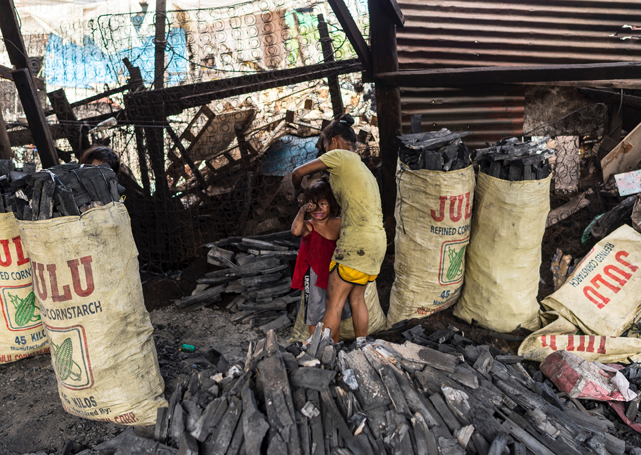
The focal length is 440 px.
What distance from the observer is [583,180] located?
564 centimetres

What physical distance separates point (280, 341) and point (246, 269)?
0.92m

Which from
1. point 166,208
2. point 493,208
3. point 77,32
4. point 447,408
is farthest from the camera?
point 77,32

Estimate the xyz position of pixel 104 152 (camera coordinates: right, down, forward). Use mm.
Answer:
(-1858, -646, 3758)

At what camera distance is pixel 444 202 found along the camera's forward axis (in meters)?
3.75

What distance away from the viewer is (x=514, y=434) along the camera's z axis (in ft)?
8.35

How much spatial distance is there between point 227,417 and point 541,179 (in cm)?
307

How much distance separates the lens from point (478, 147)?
5.79m

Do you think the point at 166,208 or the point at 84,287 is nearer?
the point at 84,287

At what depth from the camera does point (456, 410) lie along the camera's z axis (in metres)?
2.59

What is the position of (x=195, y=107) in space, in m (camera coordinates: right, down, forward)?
(-1.54, -1.48, 5.40)

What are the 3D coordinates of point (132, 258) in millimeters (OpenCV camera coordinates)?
(-1344, 220, 3135)

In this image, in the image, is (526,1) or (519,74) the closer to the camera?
(519,74)

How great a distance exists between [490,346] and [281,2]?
4655 millimetres

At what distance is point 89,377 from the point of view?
296 cm

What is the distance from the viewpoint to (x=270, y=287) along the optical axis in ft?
15.6

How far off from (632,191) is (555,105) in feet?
5.64

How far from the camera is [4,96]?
8.07 m

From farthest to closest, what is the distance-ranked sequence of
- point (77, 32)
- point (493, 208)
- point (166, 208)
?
point (77, 32)
point (166, 208)
point (493, 208)

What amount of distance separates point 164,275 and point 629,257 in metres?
5.01

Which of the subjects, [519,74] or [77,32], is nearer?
[519,74]

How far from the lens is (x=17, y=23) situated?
4445mm

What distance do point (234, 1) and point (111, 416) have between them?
9.28 m
